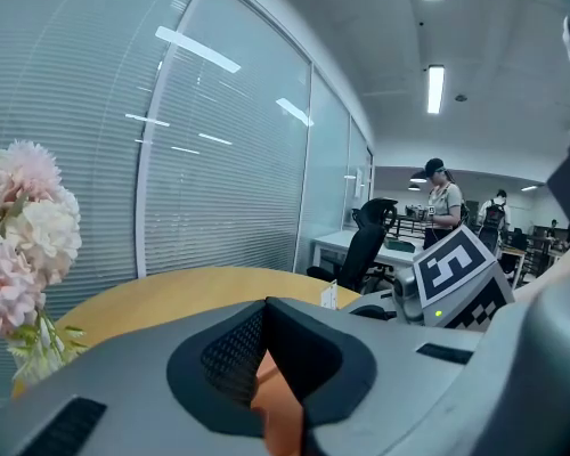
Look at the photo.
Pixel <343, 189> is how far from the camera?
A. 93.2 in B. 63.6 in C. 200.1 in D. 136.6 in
A
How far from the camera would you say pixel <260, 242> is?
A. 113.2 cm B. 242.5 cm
A
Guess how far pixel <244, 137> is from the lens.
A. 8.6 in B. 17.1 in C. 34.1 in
C
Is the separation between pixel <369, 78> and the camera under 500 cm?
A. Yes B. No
A
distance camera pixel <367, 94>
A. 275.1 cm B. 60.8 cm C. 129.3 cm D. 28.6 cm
A
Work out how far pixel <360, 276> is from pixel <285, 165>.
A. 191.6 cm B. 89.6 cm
B
